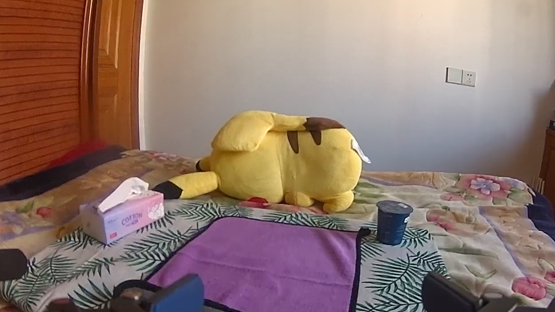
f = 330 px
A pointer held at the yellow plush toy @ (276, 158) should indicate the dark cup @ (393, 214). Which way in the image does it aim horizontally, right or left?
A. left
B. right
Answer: B
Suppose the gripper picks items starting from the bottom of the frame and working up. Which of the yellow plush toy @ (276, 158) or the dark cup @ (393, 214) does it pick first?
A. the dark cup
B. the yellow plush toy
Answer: A
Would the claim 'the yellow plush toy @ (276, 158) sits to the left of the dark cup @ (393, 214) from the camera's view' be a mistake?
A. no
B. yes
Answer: A
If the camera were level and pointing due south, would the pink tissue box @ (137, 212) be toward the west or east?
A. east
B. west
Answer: A
